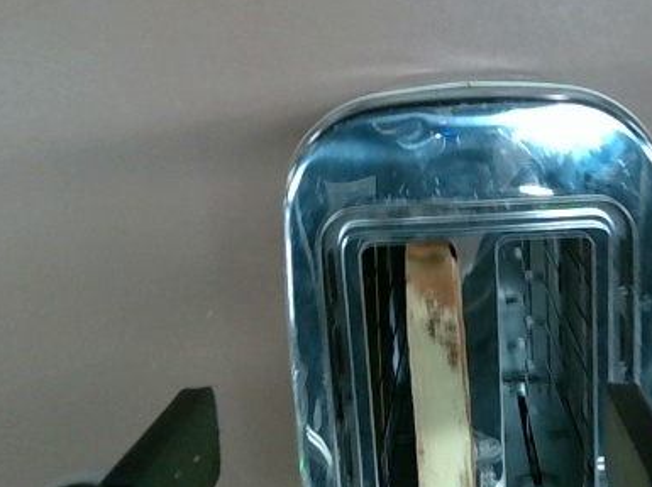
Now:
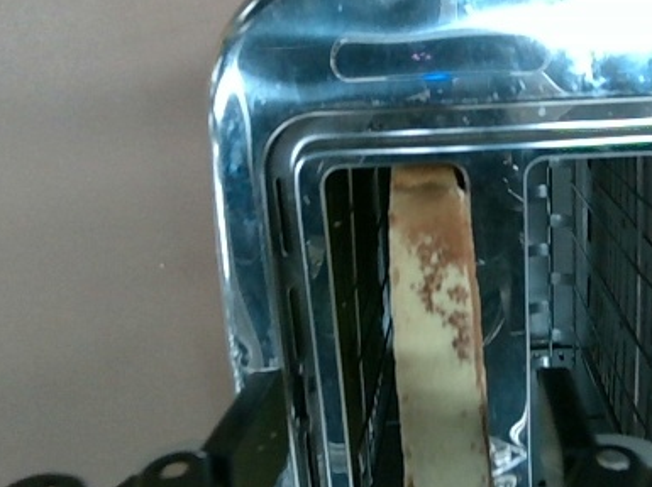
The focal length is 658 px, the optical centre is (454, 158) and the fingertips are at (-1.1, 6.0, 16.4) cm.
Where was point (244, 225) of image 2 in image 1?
[306, 282]
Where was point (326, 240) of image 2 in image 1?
[361, 293]
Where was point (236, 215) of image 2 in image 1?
[300, 275]
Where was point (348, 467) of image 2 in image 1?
[373, 456]
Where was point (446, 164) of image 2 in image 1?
[443, 242]
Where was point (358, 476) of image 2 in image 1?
[380, 464]
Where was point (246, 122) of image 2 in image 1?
[310, 213]
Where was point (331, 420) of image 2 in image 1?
[362, 420]
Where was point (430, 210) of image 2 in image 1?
[433, 272]
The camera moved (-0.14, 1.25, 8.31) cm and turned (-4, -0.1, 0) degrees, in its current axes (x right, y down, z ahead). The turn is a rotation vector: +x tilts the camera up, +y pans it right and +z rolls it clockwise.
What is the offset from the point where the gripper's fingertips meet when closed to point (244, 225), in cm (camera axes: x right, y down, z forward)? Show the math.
Match in image 1: (306, 282)
Lens distortion: small
Corrected for the turn = (306, 282) rotated by (4, 0.1, 0) degrees = (309, 235)
Disparity in x = 309 − 244 = 65 px
Pixels from centre = 309 − 454 = -145 px
Depth = (focal length × move right − pixels from centre × move ahead) / disparity = (658 × (-0.14) − (-145) × 8.31) / 65 = (-92.12 − (-1204.95)) / 65 = 1112.83 / 65 = 17.1 cm
Right of the camera = (x − centre x) × depth / focal length = (244 − 454) × 17.1 / 658 = -5.5 cm
Down from the camera = (y − centre y) × depth / focal length = (225 − 158) × 17.1 / 658 = 1.7 cm
From the fingertips = (right, down, depth) − fingertips = (-5.5, 1.7, 17.1) − (-1.1, 6.0, 16.4) = (-4.4, -4.3, 0.7) cm
Would closing now pinch that exact spot? no
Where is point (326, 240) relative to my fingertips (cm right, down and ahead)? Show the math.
Match in image 1: (361, 293)
Lens distortion: small
Corrected for the turn = (361, 293) rotated by (4, 0.1, 0) degrees = (363, 246)
Disparity in x = 363 − 326 = 37 px
Pixels from centre = 363 − 454 = -91 px
Depth = (focal length × move right − pixels from centre × move ahead) / disparity = (658 × (-0.14) − (-91) × 8.31) / 37 = (-92.12 − (-756.21)) / 37 = 664.09 / 37 = 17.9 cm
Right of the camera = (x − centre x) × depth / focal length = (326 − 454) × 17.9 / 658 = -3.5 cm
Down from the camera = (y − centre y) × depth / focal length = (240 − 158) × 17.9 / 658 = 2.2 cm
From the fingertips = (right, down, depth) − fingertips = (-3.5, 2.2, 17.9) − (-1.1, 6.0, 16.4) = (-2.4, -3.8, 1.5) cm
Would closing now pinch that exact spot? no
